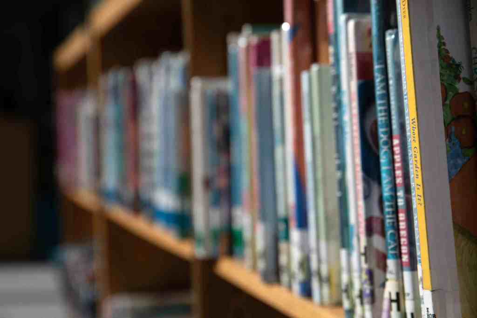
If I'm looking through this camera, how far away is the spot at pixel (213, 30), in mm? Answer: 1242 millimetres.
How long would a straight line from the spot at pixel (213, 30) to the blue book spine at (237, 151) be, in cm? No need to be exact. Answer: 18 centimetres.
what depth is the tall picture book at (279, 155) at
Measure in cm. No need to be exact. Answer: 103 centimetres.
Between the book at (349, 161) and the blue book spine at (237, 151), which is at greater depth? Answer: The blue book spine.
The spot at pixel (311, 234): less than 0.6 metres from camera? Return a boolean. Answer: False
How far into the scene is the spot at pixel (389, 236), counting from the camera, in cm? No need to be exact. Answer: 84 centimetres.
